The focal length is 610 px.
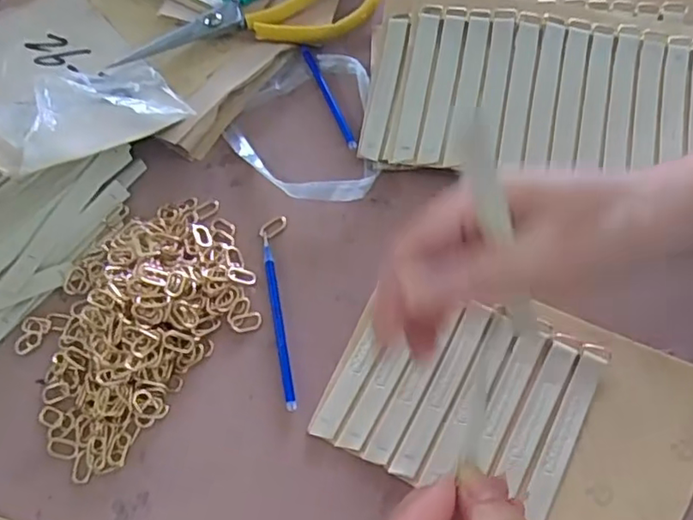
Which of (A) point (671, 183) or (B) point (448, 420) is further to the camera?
(B) point (448, 420)

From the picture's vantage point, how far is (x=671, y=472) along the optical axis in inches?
11.47

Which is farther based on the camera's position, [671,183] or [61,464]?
[61,464]

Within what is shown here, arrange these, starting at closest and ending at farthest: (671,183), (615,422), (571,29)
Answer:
(671,183) < (615,422) < (571,29)

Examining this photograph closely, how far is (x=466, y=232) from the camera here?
0.780 feet

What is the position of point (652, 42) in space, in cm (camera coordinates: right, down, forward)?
(18.9, -13.4, 36.6)

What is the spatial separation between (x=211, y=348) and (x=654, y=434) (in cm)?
24.1

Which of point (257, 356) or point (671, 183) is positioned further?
point (257, 356)

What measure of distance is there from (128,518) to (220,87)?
27.2 centimetres

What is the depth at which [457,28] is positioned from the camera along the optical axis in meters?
0.386

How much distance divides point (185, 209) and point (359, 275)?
0.398 feet

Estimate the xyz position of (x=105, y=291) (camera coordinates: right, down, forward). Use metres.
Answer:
(-0.136, 0.018, 0.350)

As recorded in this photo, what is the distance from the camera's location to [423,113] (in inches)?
14.72

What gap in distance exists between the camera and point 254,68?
0.424 metres

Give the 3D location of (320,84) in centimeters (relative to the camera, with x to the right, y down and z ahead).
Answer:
(-1.8, -12.1, 41.9)

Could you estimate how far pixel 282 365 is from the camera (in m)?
0.339

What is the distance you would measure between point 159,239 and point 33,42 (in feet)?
0.617

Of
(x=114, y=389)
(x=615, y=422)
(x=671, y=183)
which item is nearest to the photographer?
(x=671, y=183)

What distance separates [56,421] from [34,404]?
0.018m

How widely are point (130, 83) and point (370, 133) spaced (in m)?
0.163

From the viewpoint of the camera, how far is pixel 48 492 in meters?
0.326

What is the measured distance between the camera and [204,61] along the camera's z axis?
426 millimetres

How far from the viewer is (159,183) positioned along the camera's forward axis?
40.3 centimetres
